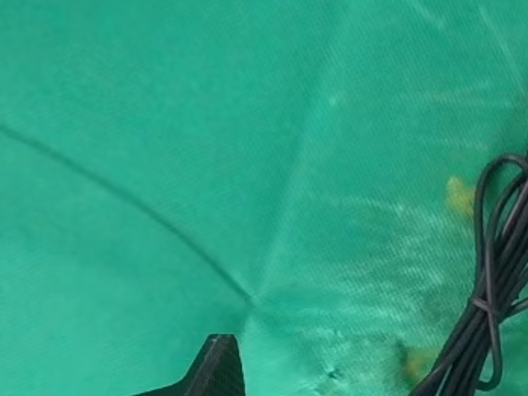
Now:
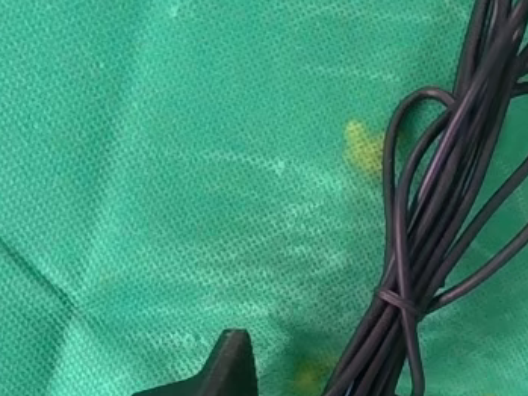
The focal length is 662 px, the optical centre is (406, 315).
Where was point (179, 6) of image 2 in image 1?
[336, 97]
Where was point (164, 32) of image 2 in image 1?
[326, 115]
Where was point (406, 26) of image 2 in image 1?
[493, 109]
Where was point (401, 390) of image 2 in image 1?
[484, 376]
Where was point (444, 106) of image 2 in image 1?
[520, 167]
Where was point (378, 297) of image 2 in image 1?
[472, 303]
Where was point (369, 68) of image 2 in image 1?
[466, 139]
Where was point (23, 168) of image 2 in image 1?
[227, 207]
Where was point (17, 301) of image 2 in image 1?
[216, 300]
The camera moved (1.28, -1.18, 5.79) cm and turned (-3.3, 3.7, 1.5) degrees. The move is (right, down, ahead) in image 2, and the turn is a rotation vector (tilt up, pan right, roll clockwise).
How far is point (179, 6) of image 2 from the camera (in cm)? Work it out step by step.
Match in image 1: (336, 97)
Lens distortion: small
Corrected for the turn = (336, 97) rotated by (3.3, -3.7, -1.5) degrees = (284, 54)
Disparity in x = 284 - 179 = 105 px
Pixels from centre = 284 - 406 = -122 px
Depth = (focal length × move right - pixels from centre × move ahead) / disparity = (662 × 1.28 - (-122) × 5.79) / 105 = (847.36 - (-706.38)) / 105 = 1553.74 / 105 = 14.8 cm
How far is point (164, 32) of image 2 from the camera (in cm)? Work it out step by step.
Match in image 1: (326, 115)
Lens distortion: small
Corrected for the turn = (326, 115) rotated by (3.3, -3.7, -1.5) degrees = (274, 73)
Disparity in x = 274 - 164 = 110 px
Pixels from centre = 274 - 406 = -132 px
Depth = (focal length × move right - pixels from centre × move ahead) / disparity = (662 × 1.28 - (-132) × 5.79) / 110 = (847.36 - (-764.28)) / 110 = 1611.64 / 110 = 14.7 cm
